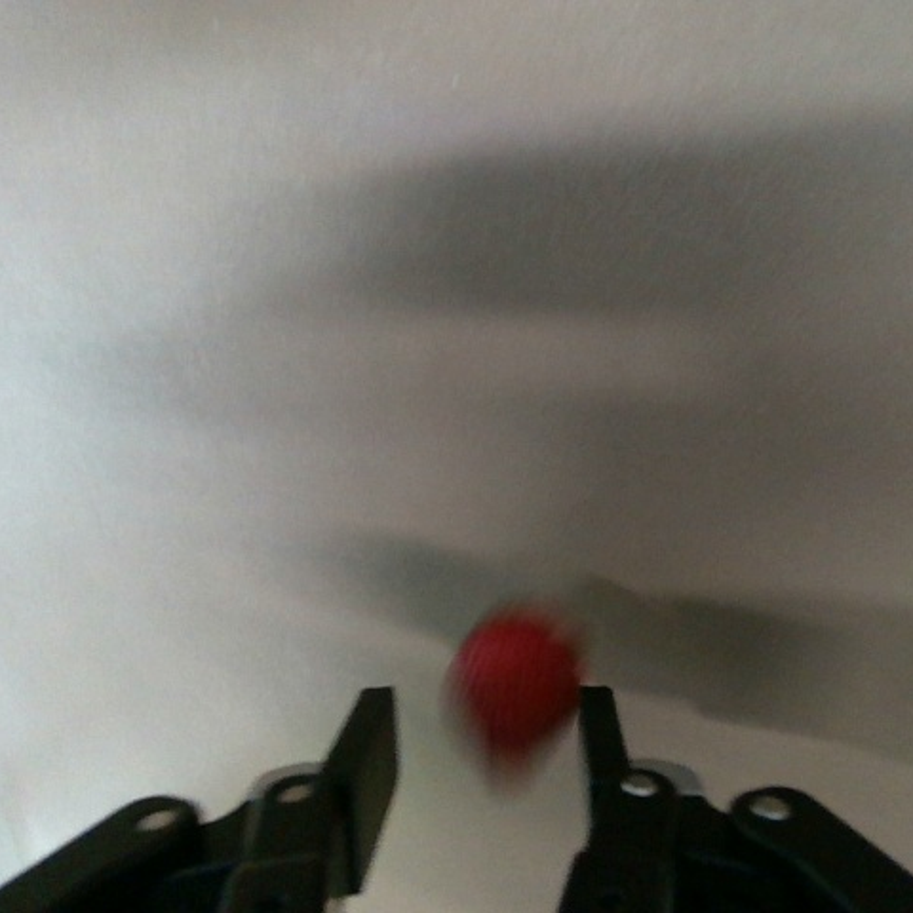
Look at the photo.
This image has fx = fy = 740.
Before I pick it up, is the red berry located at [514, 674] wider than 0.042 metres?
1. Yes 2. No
2. No
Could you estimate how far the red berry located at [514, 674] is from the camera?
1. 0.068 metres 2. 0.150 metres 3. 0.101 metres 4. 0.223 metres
2. 0.150 metres
